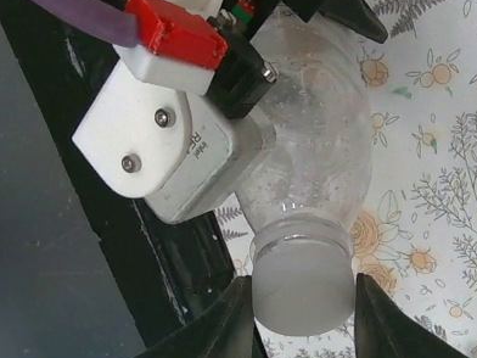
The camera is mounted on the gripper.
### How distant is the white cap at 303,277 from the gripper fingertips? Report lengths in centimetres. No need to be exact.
The fingertips are 1cm from the white cap at 303,277.

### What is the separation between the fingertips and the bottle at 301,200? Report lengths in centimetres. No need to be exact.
Around 4cm to the bottle at 301,200.

